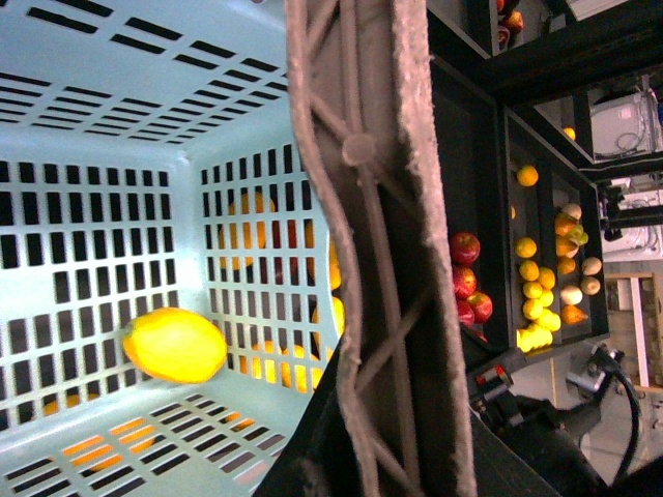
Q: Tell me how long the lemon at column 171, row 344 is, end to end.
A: 7.8 cm.
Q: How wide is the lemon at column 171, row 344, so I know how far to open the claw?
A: 5.2 cm.
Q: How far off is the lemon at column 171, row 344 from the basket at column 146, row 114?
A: 16.4 cm.
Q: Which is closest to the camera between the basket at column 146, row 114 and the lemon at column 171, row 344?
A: The basket.
